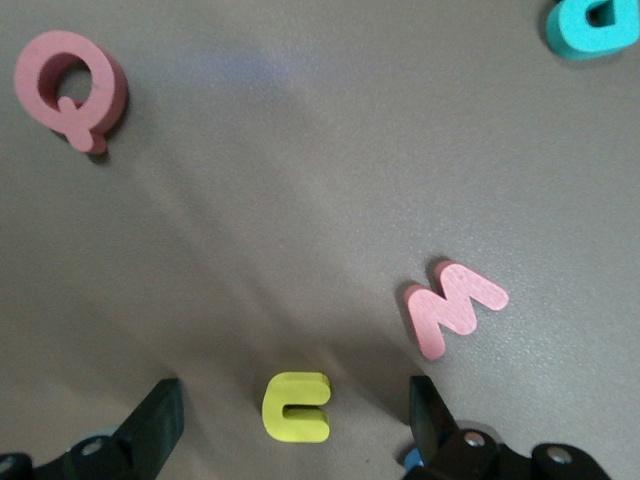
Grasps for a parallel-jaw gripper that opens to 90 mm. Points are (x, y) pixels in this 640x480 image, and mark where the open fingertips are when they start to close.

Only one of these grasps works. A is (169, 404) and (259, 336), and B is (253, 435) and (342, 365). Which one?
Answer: B

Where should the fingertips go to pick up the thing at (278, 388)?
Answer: [[236, 402], [357, 404]]

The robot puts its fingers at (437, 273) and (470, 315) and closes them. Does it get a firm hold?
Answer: No

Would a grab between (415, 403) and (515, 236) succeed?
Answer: Yes

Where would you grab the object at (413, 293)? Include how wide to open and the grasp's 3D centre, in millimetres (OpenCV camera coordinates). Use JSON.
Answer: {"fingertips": [[403, 254], [483, 348]], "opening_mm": 46, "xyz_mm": [44, 22, 139]}

